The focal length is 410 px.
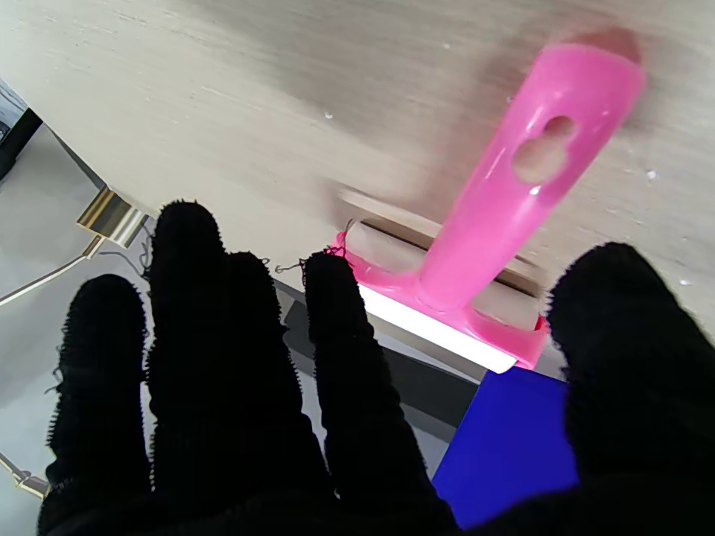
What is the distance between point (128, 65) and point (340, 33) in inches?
5.23

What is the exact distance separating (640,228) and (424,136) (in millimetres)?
77

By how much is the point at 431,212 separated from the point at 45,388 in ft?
1.612

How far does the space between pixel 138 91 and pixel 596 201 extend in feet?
0.738

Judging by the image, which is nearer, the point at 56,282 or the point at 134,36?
the point at 134,36

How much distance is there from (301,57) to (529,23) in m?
0.073

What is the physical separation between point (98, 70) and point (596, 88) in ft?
0.780

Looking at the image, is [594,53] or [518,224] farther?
[518,224]

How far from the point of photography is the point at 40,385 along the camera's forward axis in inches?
16.79

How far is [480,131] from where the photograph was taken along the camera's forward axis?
139 millimetres

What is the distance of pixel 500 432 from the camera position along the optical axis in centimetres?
33.7

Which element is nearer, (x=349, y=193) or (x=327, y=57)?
(x=327, y=57)

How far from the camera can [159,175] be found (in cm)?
33.1

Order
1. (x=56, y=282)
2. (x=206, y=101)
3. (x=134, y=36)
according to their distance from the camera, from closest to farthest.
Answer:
(x=134, y=36) → (x=206, y=101) → (x=56, y=282)

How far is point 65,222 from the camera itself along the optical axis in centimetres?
47.4

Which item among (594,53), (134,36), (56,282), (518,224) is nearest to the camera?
(594,53)

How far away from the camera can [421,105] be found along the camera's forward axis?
0.456ft

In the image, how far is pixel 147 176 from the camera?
351mm

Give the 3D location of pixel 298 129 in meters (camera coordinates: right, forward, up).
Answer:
(-0.027, 0.182, 0.062)

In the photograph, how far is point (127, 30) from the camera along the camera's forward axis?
0.167 m

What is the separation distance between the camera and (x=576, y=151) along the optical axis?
0.339 ft

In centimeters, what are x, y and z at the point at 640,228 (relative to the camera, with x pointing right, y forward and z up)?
(9.3, 14.9, 1.3)

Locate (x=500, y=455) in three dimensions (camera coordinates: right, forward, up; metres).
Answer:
(0.108, 0.329, -0.145)
